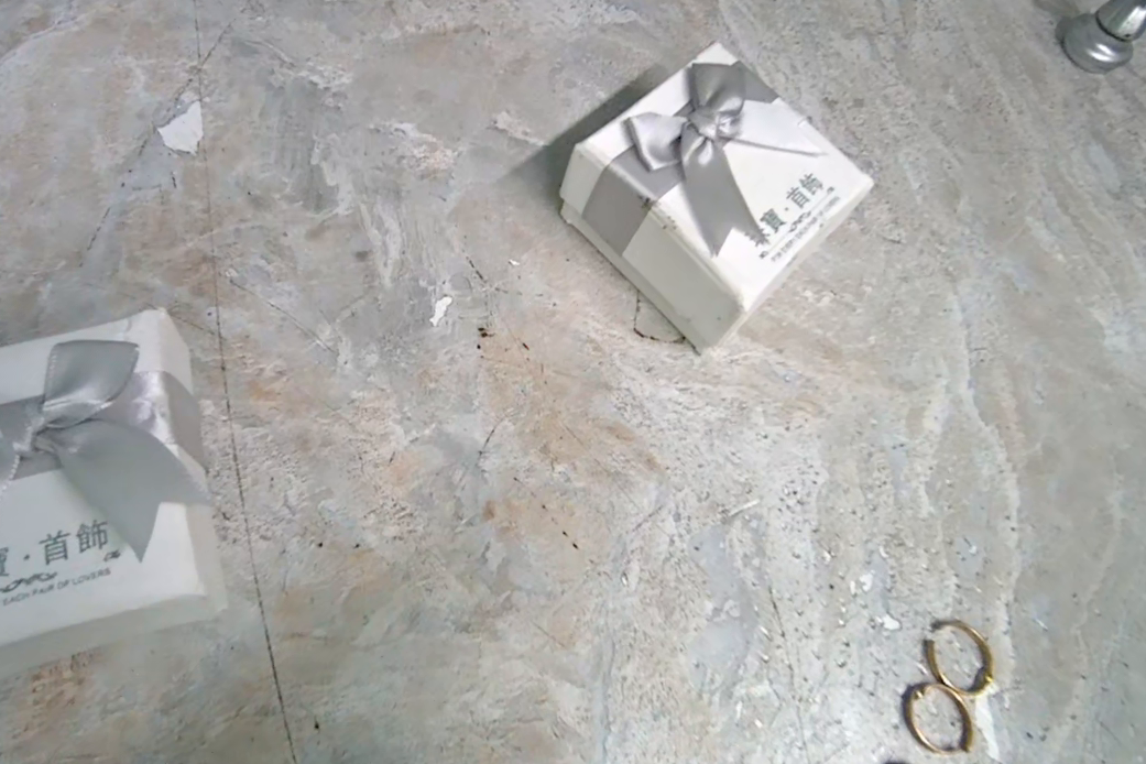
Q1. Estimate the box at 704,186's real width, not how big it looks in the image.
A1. 7.8 cm

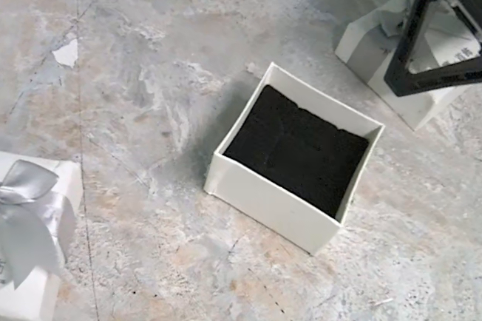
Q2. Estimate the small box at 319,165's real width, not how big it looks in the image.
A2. 7.4 cm

